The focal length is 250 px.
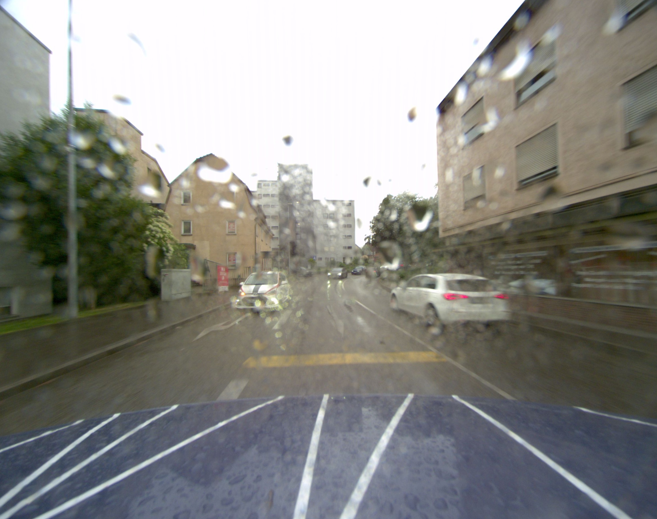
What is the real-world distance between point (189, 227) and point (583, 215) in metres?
29.0

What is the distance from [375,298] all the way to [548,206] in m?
8.09

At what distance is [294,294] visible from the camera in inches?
624

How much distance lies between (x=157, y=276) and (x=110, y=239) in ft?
9.07

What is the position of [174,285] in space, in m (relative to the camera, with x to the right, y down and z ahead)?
(-7.30, 1.26, 11.82)

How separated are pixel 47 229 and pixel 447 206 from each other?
15823 millimetres

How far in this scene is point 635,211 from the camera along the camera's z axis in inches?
245

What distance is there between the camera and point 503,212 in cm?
898

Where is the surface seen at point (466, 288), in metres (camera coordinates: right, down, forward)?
(2.99, 0.64, 5.43)

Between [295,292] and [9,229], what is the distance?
1270 centimetres

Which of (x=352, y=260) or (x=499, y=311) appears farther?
(x=352, y=260)

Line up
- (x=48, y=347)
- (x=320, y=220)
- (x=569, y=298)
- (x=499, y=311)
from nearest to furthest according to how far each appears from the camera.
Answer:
(x=499, y=311)
(x=48, y=347)
(x=569, y=298)
(x=320, y=220)

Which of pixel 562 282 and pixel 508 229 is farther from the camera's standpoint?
pixel 508 229

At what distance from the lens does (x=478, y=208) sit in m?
10.2

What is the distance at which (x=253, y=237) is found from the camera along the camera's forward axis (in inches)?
914

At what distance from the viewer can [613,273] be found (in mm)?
6510

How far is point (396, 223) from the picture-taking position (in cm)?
3372

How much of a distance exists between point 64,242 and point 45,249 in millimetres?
582

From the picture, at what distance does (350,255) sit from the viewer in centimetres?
6352

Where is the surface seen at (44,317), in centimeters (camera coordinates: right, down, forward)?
(-1172, 240, 1019)

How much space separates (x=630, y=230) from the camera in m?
5.57

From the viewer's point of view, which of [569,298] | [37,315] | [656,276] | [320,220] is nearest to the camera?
[656,276]

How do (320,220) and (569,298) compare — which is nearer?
(569,298)
